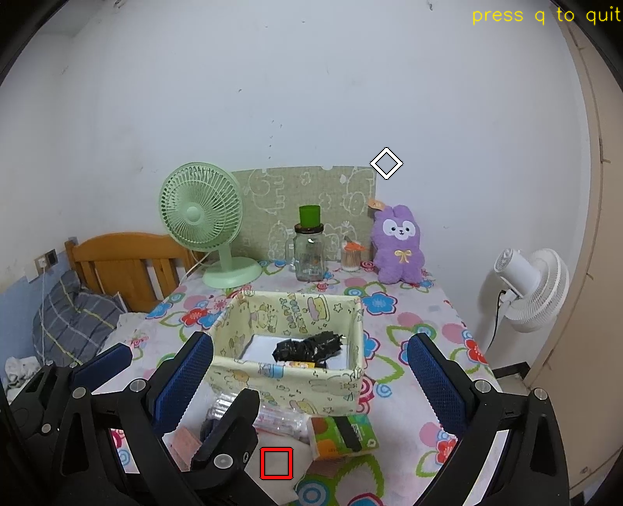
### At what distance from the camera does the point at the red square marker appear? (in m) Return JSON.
{"answer_m": 0.186}

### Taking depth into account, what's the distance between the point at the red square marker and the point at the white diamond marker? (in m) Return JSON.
{"answer_m": 0.692}

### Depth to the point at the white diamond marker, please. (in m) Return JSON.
{"answer_m": 0.603}

